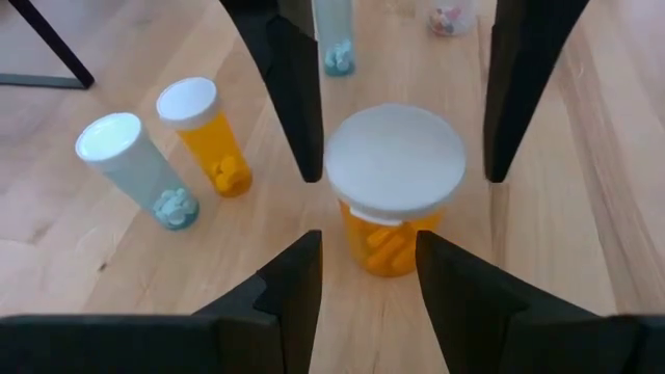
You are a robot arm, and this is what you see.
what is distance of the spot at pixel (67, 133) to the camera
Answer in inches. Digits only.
9.0
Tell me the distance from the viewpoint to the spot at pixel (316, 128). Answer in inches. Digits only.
4.4
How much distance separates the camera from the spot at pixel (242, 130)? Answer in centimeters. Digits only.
21.3
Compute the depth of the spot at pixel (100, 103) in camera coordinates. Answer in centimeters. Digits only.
24.2
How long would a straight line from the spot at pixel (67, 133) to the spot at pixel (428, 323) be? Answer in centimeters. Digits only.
25.7
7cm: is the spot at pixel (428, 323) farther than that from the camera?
Yes.
